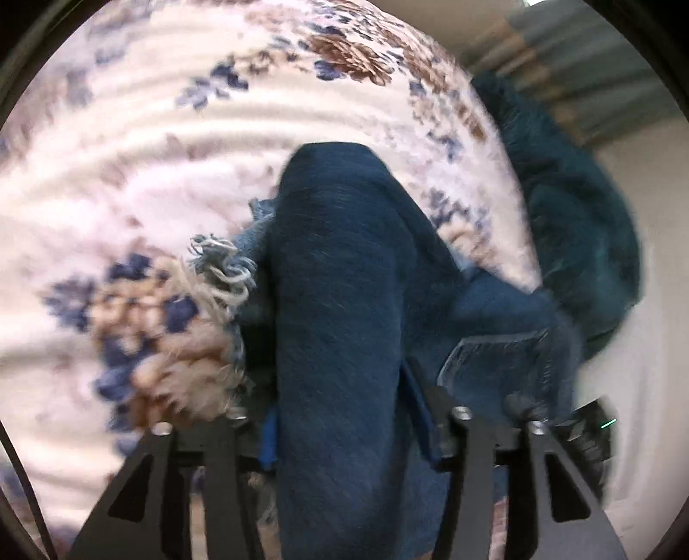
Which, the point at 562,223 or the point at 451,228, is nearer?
the point at 451,228

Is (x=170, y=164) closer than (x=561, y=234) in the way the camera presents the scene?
Yes

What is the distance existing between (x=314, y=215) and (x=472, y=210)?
1.092 feet

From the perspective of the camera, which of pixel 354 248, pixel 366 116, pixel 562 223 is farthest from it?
pixel 562 223

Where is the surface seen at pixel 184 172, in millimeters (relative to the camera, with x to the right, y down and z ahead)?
(-117, -85, 148)

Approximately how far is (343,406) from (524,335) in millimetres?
152

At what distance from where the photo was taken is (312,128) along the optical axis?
21.9 cm

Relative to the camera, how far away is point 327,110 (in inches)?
9.22

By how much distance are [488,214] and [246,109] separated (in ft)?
1.24

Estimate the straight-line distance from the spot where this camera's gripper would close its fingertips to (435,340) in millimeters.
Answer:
52

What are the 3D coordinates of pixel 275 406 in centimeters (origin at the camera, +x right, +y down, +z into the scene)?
(-2.5, 4.0, 8.3)

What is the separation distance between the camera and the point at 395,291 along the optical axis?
101 millimetres

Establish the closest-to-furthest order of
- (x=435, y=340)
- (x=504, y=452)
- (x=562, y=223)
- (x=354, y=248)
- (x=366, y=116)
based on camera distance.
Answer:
(x=504, y=452)
(x=354, y=248)
(x=435, y=340)
(x=366, y=116)
(x=562, y=223)

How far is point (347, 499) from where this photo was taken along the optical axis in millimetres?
71

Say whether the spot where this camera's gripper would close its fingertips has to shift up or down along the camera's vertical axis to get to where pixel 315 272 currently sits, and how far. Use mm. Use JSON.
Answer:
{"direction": "up", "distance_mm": 41}

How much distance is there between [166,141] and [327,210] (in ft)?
0.55

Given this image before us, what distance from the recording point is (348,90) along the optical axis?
260mm

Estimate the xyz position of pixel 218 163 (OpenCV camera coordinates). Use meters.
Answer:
(-0.097, -0.096, 0.163)

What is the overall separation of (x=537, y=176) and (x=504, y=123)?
0.646ft

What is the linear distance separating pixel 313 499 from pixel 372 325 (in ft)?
0.22

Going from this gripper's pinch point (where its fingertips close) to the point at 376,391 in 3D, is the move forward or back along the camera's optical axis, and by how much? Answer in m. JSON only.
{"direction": "back", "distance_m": 0.044}

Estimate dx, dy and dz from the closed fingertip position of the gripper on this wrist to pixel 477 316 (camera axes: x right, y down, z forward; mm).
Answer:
(82, -19, 19)

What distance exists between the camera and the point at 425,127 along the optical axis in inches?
12.97

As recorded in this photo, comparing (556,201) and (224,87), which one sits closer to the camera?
(224,87)

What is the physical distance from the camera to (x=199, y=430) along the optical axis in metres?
0.07

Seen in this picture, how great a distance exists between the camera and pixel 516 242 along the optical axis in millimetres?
425

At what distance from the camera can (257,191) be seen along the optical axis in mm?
176
